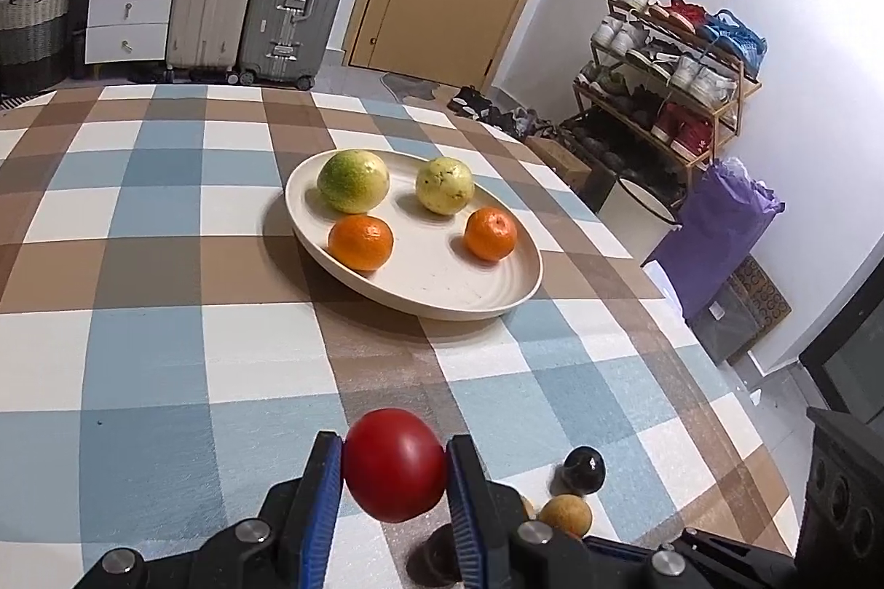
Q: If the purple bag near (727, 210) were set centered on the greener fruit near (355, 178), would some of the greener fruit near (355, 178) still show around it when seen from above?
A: no
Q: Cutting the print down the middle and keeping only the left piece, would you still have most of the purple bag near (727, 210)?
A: no
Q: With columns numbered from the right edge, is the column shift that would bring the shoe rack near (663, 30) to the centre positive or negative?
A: positive
